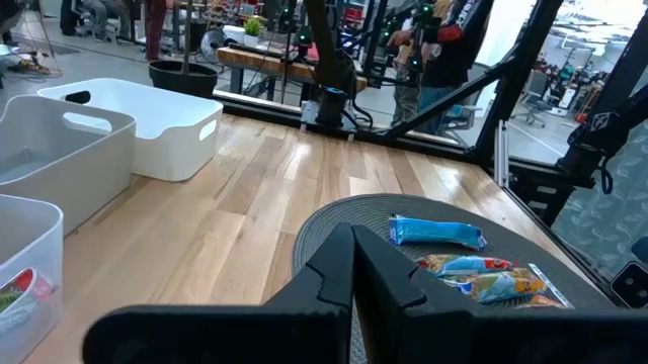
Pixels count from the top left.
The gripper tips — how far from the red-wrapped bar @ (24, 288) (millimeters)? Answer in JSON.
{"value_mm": 211}
